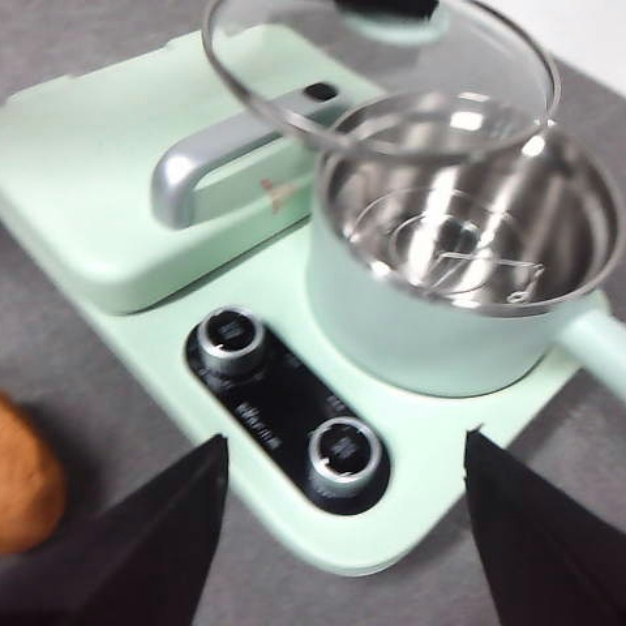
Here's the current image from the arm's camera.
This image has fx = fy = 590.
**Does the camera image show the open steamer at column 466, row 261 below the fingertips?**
Nope.

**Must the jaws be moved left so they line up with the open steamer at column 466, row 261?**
Nope.

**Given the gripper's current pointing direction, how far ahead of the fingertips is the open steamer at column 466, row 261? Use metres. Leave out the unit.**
0.24

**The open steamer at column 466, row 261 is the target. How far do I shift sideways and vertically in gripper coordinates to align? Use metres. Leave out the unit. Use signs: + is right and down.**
0.07, 0.03

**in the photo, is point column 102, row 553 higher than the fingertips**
Nope.

